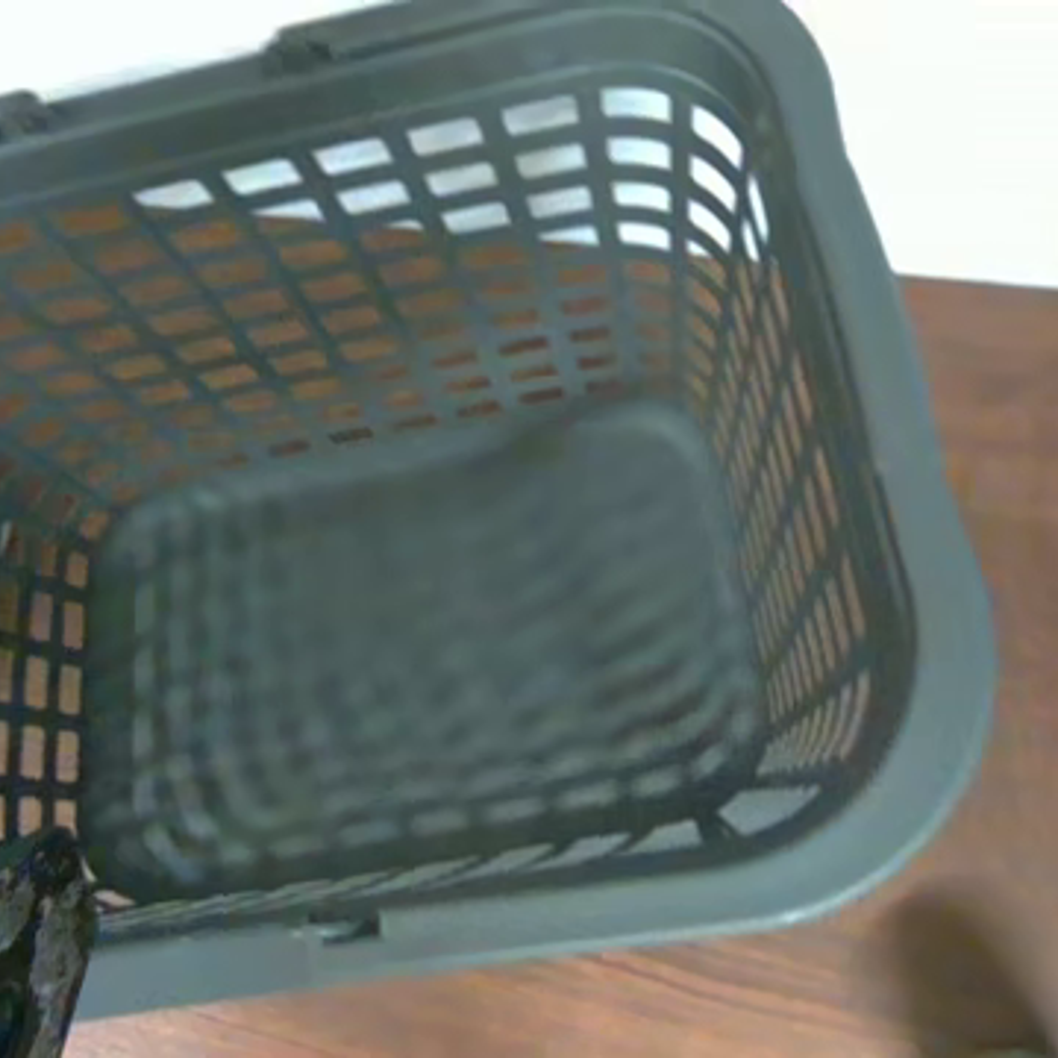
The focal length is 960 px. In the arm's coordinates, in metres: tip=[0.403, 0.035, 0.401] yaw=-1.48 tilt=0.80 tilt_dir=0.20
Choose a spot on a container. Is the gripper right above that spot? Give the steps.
Container: at (894, 589)
Spot straight below the gripper: (660, 886)
Gap right in the picture: about 0.060 m
Gap up in the picture: about 0.071 m
Picture right, in the arm's axes = (cos(yaw), sin(yaw)) = (cos(-1.48), sin(-1.48)) = (0.091, -0.996)
Picture up, in the arm's axes = (-sin(yaw), cos(yaw)) = (0.996, 0.091)
Move = gap right * picture right + gap up * picture up = 0.060 * (0.091, -0.996) + 0.071 * (0.996, 0.091) = (0.076, -0.053) m
New position = tip + move = (0.403, 0.035) + (0.076, -0.053) = (0.479, -0.018) m
Distance to move = sqrt(0.076^2 + (-0.053)^2) = 0.093 m
Lined up (within 0.02 m)? 0.093 >= 0.02, so no
